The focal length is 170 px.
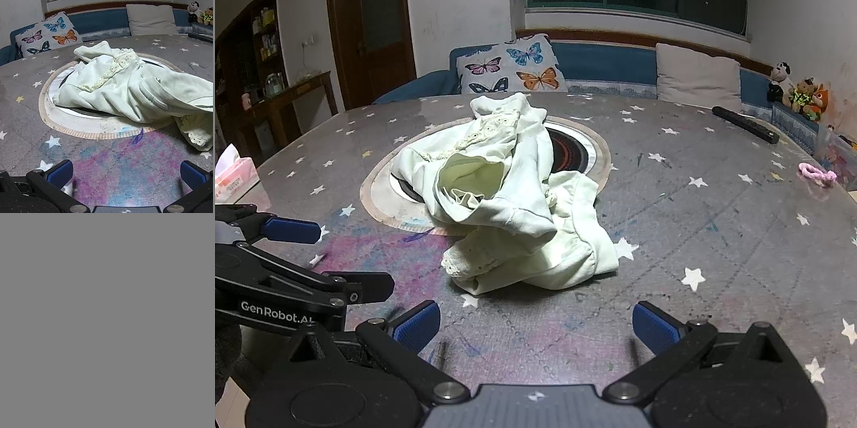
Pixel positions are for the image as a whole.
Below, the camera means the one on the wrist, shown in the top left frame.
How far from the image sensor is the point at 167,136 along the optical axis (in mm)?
199

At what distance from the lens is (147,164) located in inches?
6.68

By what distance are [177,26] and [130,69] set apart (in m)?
2.00

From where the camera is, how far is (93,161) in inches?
7.15

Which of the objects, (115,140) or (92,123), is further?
(92,123)

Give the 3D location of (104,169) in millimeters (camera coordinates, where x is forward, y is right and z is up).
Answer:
(171, -3, -68)

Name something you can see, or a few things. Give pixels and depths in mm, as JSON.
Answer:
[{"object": "round inset cooktop", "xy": [72, 118], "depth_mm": 252}, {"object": "crumpled pale yellow-green garment", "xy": [139, 93], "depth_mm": 208}]

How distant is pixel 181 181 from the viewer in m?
0.15

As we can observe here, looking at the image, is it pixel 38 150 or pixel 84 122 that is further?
pixel 84 122

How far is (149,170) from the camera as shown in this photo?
0.16 m

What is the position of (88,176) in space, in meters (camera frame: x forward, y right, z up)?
(0.167, -0.021, -0.074)

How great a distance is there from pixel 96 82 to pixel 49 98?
0.10 m

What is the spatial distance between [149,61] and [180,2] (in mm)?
2572

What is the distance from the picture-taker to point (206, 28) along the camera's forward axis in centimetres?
157.8

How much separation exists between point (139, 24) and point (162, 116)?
177.0 centimetres

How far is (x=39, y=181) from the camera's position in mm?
83

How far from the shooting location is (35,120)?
0.840ft

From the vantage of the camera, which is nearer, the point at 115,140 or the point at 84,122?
the point at 115,140
